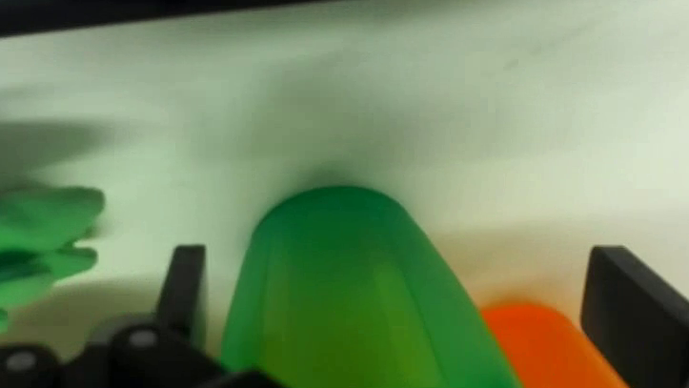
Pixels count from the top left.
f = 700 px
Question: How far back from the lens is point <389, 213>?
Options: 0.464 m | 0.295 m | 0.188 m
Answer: 0.188 m

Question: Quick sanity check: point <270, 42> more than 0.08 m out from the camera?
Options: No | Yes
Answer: Yes

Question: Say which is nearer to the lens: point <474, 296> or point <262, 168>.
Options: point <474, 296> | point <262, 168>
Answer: point <262, 168>

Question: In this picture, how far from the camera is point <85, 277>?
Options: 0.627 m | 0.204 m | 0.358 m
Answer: 0.204 m

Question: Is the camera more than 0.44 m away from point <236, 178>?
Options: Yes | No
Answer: No

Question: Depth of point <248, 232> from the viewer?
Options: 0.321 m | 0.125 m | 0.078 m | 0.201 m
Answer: 0.201 m

